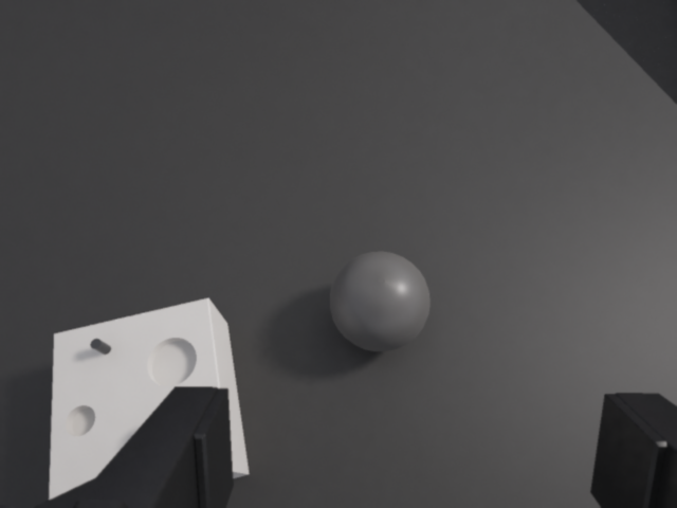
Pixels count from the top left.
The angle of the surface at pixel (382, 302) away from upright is 67 degrees.
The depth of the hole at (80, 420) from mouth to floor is 5 mm.
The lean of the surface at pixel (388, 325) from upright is 41 degrees.
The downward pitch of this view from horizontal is 63 degrees.
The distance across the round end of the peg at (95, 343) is 4 mm.
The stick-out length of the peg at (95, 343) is 8 mm.
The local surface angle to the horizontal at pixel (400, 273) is 24 degrees.
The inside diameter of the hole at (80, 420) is 11 mm.
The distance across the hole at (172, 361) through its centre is 19 mm.
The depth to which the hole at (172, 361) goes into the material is 5 mm.
